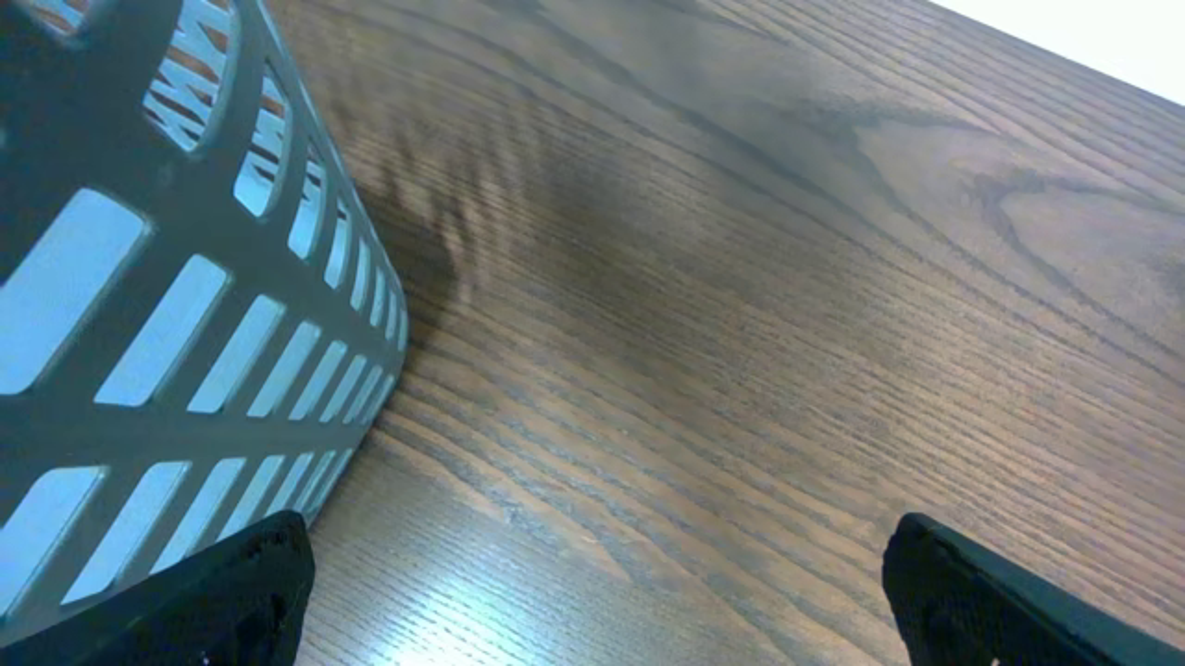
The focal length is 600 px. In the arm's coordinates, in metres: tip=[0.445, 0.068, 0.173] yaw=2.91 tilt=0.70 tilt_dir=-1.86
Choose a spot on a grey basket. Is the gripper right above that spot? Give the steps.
Grey basket: pixel (204, 313)
Spot straight below the gripper: (570, 507)
Offset right in the picture ≈ -0.065 m
Offset up in the picture ≈ 0.036 m
Picture right, in the arm's axes = (cos(yaw), sin(yaw)) = (cos(2.91), sin(2.91)) = (-0.973, 0.230)
Picture up, in the arm's axes = (-sin(yaw), cos(yaw)) = (-0.230, -0.973)
Move = offset right × picture right + offset up × picture up = -0.065 × (-0.973, 0.230) + 0.036 × (-0.230, -0.973) = (0.055, -0.050) m
Target = tip + move = (0.445, 0.068) + (0.055, -0.050) = (0.500, 0.018) m
Length of the move = √(0.055² + (-0.050)²) = 0.074 m
Lined up (within 0.02 m)? 0.074 ≥ 0.02, so no
